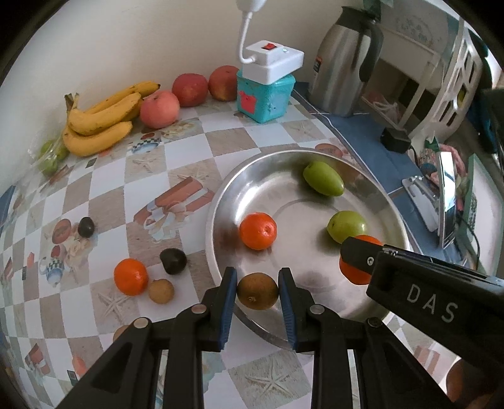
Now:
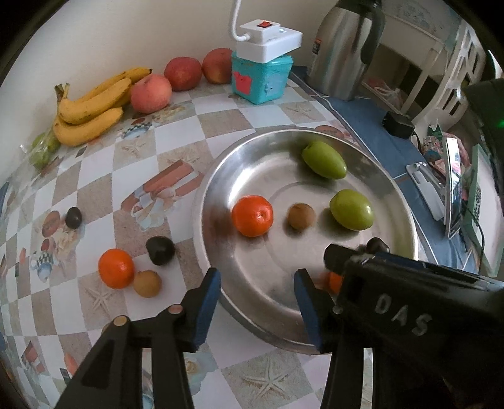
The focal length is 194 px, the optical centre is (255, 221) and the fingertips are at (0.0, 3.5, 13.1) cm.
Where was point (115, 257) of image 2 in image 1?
[131, 266]
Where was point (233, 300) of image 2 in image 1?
[241, 305]
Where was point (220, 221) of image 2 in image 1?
[228, 235]
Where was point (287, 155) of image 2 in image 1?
[289, 174]
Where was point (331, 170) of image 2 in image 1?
[330, 188]
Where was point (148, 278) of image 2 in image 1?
[162, 286]
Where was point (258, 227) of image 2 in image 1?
[263, 241]
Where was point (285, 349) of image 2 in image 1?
[287, 349]
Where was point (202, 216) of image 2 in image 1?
[213, 231]
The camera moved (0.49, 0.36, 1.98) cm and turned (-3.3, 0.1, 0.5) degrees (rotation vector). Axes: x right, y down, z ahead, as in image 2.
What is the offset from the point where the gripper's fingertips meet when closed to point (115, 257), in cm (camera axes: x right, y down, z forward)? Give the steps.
In image 1: (131, 266)
Lens distortion: too large to triangulate
Estimated depth ≈ 13.4 cm
Right of the camera ≈ -12.1 cm
Down from the camera ≈ 3.1 cm
From the fingertips = (right, down, depth) - fingertips = (-12.1, 3.1, 13.4) - (0.0, 3.5, 13.1) = (-12.1, -0.4, 0.3) cm
Between the fingers? no
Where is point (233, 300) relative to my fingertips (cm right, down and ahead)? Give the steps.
In image 1: (241, 305)
Lens distortion: too large to triangulate
Estimated depth ≈ 13.1 cm
Right of the camera ≈ -1.5 cm
Down from the camera ≈ 5.7 cm
From the fingertips = (right, down, depth) - fingertips = (-1.5, 5.7, 13.1) - (0.0, 3.5, 13.1) = (-1.5, 2.2, 0.0) cm
Between the fingers? no
